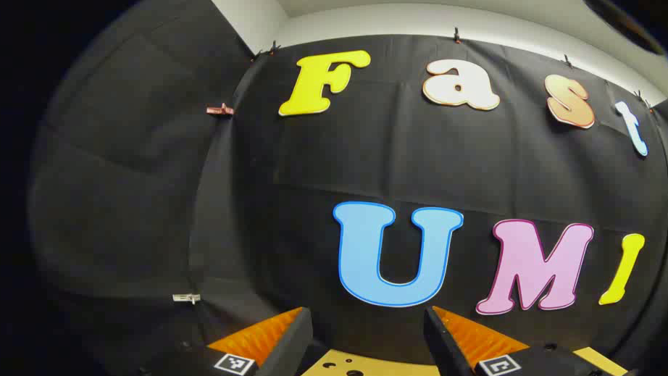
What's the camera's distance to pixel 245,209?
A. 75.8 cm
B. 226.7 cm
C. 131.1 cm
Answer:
A. 75.8 cm
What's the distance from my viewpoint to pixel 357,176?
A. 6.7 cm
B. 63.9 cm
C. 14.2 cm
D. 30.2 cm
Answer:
B. 63.9 cm
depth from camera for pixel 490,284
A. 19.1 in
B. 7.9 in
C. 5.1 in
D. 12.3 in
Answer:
A. 19.1 in
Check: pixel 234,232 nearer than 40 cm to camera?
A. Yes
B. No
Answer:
B. No
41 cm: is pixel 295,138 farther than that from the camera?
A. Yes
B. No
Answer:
A. Yes
